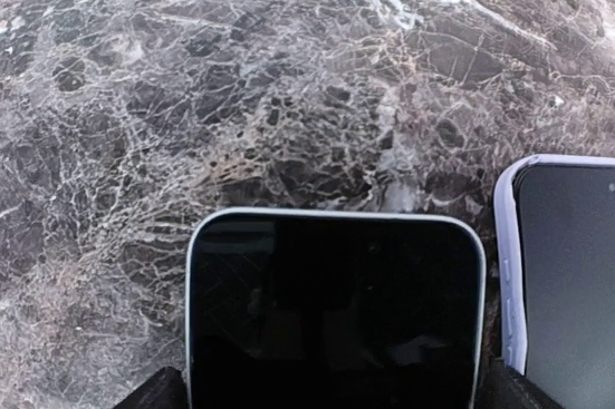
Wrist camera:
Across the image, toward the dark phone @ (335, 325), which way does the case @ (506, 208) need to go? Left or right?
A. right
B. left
B. left
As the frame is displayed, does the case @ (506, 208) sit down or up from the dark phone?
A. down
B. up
B. up
